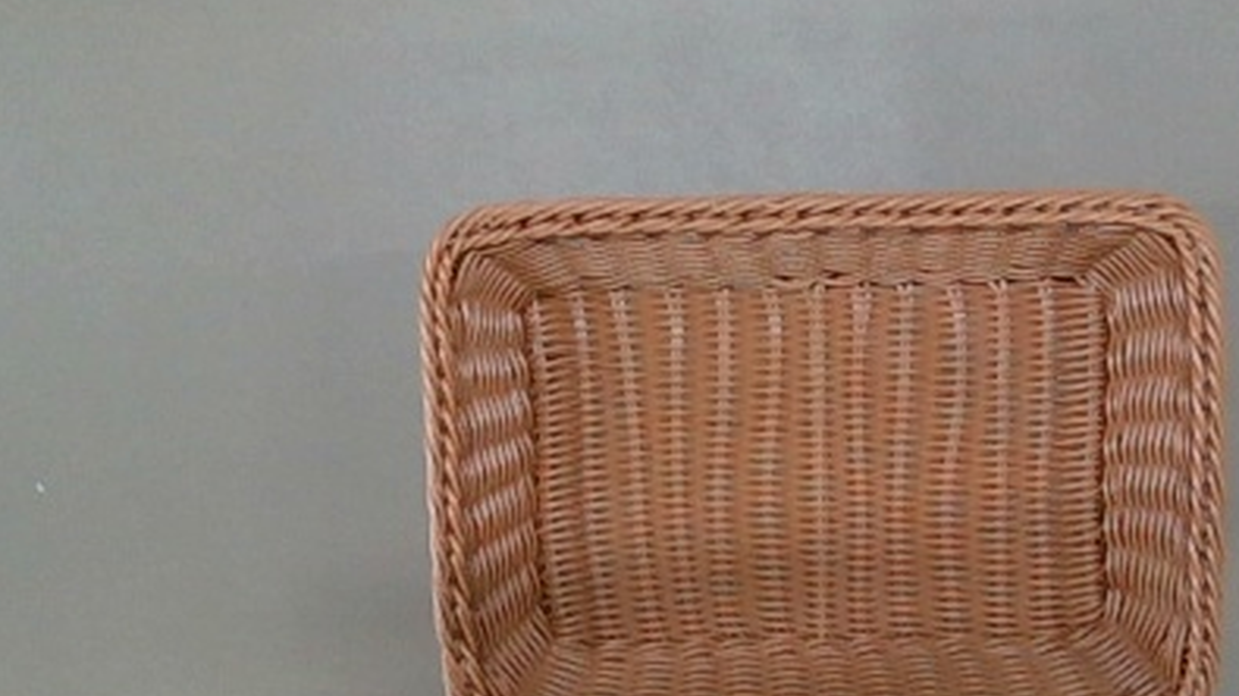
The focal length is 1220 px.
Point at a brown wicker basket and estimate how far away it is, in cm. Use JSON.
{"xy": [801, 468], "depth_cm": 58.5}
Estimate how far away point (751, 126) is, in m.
0.574
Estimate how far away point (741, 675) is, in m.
0.572
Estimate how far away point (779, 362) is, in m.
0.580
